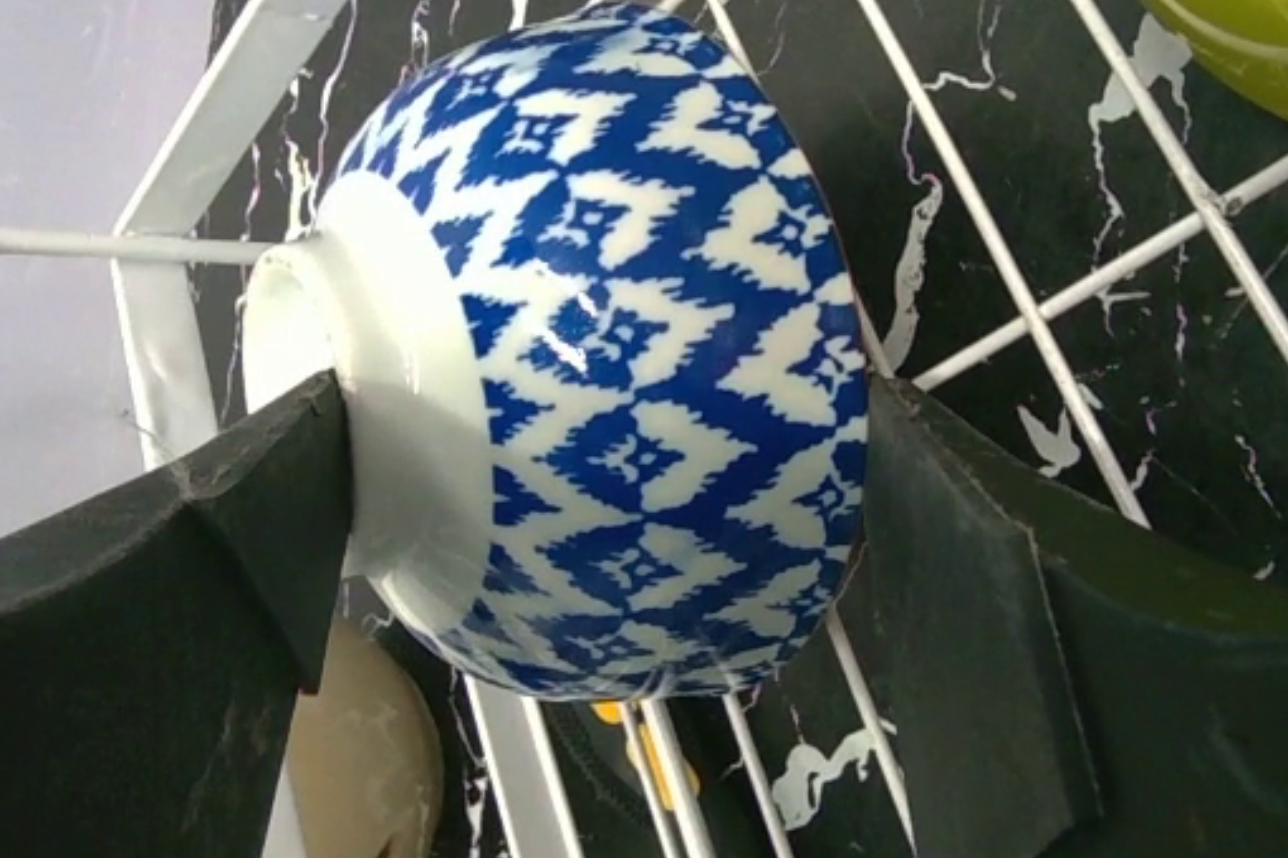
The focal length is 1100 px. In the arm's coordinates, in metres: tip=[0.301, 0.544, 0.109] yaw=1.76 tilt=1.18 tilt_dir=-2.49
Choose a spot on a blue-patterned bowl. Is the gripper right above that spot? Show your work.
Blue-patterned bowl: pixel (566, 288)
Spot straight below the gripper: (611, 403)
Gap right in the picture: about 0.009 m (measured parallel to the ground, though from here the point appears left of the landing spot)
Gap up in the picture: about 0.014 m
Picture right, in the arm's axes = (cos(yaw), sin(yaw)) = (cos(1.76), sin(1.76)) = (-0.188, 0.982)
Picture up, in the arm's axes = (-sin(yaw), cos(yaw)) = (-0.982, -0.188)
Move = gap right * picture right + gap up * picture up = 0.009 * (-0.188, 0.982) + 0.014 * (-0.982, -0.188) = (-0.015, 0.006) m
New position = tip + move = (0.301, 0.544) + (-0.015, 0.006) = (0.286, 0.550) m
Length of the move = sqrt((-0.015)^2 + 0.006^2) = 0.016 m
Lined up (within 0.02 m)? 0.016 < 0.02, so yes
